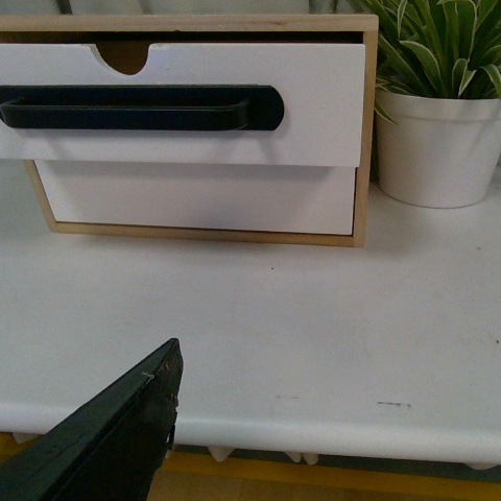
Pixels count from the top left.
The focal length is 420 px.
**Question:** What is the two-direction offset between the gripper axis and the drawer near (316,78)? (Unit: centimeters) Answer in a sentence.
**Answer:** Move the gripper 0.4 cm to the left and 3.5 cm up.

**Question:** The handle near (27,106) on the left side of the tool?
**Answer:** yes

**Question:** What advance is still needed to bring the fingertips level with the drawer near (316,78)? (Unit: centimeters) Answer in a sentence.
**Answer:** For the fingertips to be even with the drawer near (316,78), the arm must advance 21.3 cm.

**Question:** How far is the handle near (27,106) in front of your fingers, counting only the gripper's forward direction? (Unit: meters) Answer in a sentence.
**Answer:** Looking down the gripper's axis, the fingertips are behind the handle near (27,106) by 0.225 m.

